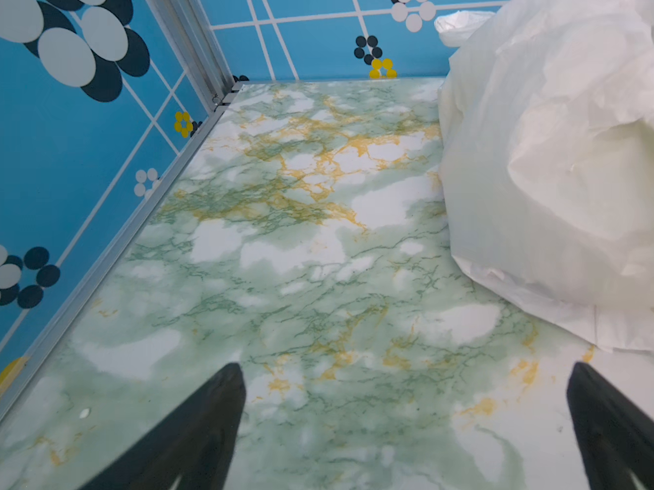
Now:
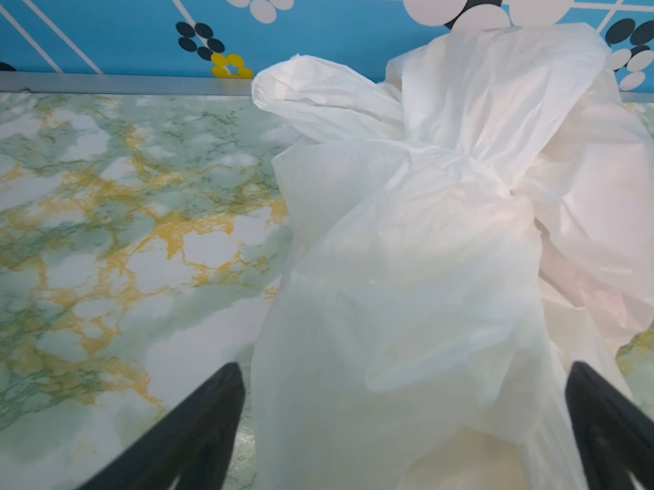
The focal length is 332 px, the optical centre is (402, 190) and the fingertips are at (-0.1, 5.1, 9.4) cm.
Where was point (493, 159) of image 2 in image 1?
out of view
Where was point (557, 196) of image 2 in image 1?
out of view
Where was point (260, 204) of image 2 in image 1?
[416, 130]
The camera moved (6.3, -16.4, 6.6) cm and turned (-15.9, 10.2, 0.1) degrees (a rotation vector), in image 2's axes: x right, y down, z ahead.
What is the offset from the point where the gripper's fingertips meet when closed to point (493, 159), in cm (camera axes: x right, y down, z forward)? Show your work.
In image 1: out of view, so can't triangulate
Depth by eye ≈ 14.5 cm
Right of the camera ≈ 4.0 cm
Down from the camera ≈ -1.2 cm
Offset = (right, down, depth) - fingertips = (4.0, -1.2, 14.5) - (-0.1, 5.1, 9.4) = (4.1, -6.3, 5.1) cm
Would the fingertips close on that exact spot? no
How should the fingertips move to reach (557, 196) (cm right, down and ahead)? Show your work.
In image 1: out of view, so can't triangulate
Depth by eye ≈ 13.3 cm
Right of the camera = (x - centre x) · depth / focal length = (557 - 402) · 13.3 / 332 = 6.2 cm
Down from the camera = (y - centre y) · depth / focal length = (196 - 190) · 13.3 / 332 = 0.2 cm
Offset = (right, down, depth) - fingertips = (6.2, 0.2, 13.3) - (-0.1, 5.1, 9.4) = (6.3, -4.9, 3.9) cm
Would the fingertips close on that exact spot? no
